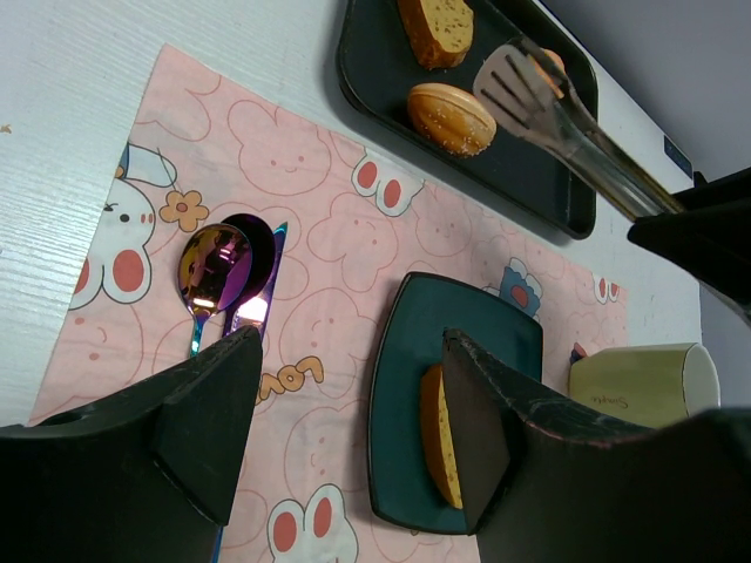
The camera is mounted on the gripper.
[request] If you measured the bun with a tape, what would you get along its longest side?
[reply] 82 mm
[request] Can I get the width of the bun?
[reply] 43 mm
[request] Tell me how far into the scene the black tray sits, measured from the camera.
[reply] 374 mm
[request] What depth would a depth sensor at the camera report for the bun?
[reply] 352 mm
